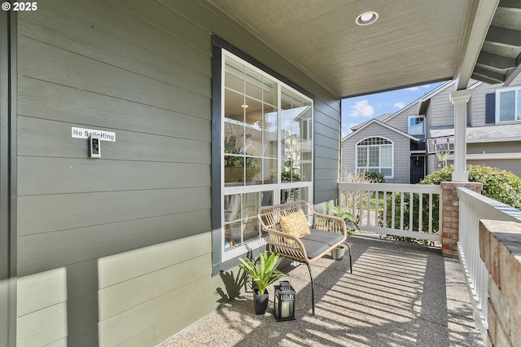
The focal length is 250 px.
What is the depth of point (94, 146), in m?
1.50
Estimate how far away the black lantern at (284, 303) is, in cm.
210.7
